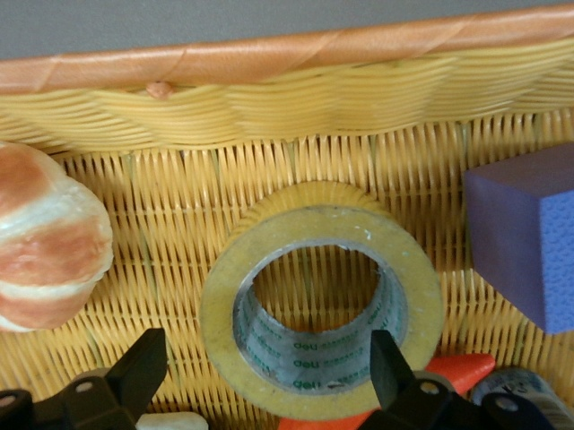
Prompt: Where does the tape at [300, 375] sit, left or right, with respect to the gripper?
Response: right

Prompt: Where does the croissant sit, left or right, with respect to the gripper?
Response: left

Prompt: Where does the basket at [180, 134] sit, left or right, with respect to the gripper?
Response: left

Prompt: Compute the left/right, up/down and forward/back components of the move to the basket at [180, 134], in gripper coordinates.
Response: 0.043 m left / 0.102 m up / 0.014 m forward

